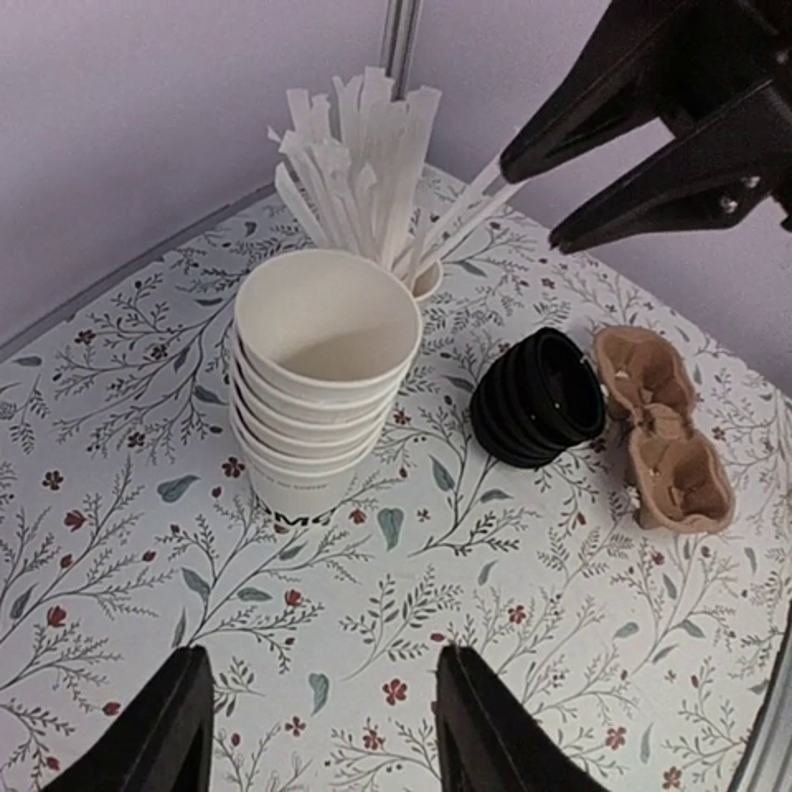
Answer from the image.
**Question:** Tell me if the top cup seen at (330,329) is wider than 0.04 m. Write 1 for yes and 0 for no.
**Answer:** 1

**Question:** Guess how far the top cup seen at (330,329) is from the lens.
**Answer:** 30.5 cm.

